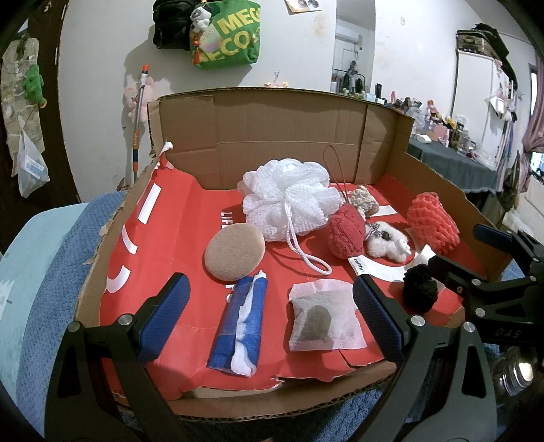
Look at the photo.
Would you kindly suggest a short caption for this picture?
A black gripper reaches toward a box of assorted small items in a busy room.
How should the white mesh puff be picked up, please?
Grip its bunched mesh gently or lift it by its white cord, taking care not to snag the netting.
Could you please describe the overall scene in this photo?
An open cardboard box with a red interior sits in a cluttered room, holding a mix of small items such as mesh puffs, packets and a round tan object. Black gripper parts reach in from the bottom and right edges. Behind the box are a mirror, hanging bags and a table crowded with small items.
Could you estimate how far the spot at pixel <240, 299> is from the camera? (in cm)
13.8
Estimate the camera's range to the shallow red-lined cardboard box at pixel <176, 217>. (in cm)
19.7
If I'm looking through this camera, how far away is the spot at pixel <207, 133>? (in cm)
23.9
